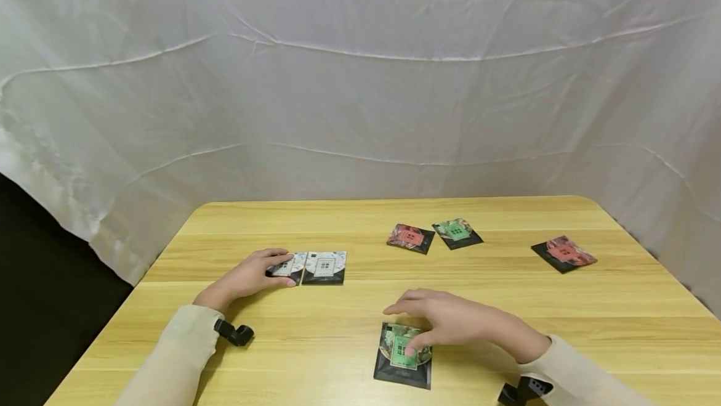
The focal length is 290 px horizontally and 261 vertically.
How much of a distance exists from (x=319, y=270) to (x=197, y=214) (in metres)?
0.367

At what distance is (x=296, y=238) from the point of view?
664 millimetres

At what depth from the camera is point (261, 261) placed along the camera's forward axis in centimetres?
53.4

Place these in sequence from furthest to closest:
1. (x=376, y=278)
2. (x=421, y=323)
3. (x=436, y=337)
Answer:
(x=376, y=278) > (x=421, y=323) > (x=436, y=337)

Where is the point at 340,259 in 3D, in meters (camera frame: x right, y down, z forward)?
(-0.040, 0.128, 0.602)

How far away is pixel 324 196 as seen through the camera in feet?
2.537

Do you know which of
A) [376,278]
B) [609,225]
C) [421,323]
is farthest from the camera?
[609,225]

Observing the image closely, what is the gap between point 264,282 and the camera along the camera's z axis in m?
0.530

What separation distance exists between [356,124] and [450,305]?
1.450ft

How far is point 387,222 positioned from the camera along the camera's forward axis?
0.696 meters

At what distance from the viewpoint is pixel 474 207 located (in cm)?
71.9

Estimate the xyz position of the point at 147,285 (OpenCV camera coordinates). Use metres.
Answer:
(-0.414, 0.177, 0.572)

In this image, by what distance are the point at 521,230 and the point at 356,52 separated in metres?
0.535

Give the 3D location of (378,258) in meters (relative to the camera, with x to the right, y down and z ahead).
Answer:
(0.038, 0.127, 0.605)

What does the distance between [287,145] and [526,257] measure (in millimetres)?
581

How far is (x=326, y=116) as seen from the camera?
2.083ft

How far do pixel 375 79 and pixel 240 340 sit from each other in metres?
0.554

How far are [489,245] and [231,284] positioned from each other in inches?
20.15

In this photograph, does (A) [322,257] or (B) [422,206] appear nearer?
(A) [322,257]

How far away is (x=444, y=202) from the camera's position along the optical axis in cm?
74.7

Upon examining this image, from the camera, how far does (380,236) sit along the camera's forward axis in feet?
2.156

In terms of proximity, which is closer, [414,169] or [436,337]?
[436,337]

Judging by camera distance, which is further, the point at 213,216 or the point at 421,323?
the point at 213,216
